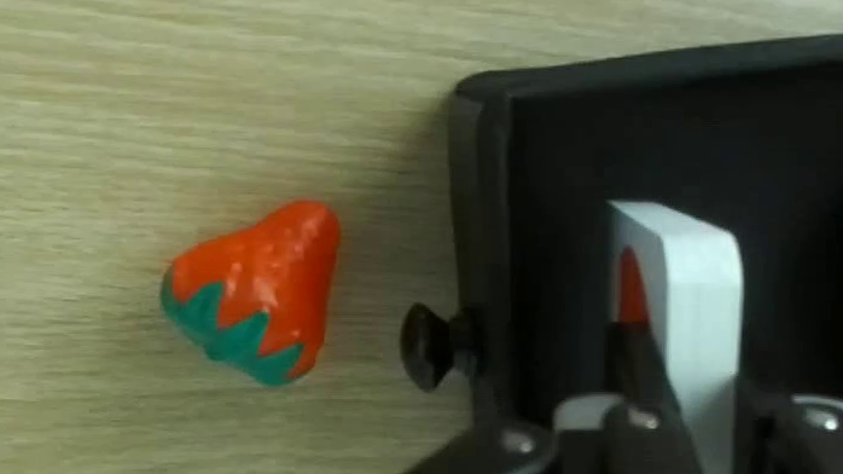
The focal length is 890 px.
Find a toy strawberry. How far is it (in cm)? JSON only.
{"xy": [266, 287], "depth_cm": 22.2}
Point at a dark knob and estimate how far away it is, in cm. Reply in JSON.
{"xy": [428, 346], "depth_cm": 23.1}
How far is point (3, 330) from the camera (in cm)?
24.4
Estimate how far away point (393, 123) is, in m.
0.251
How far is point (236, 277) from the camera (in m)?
0.219
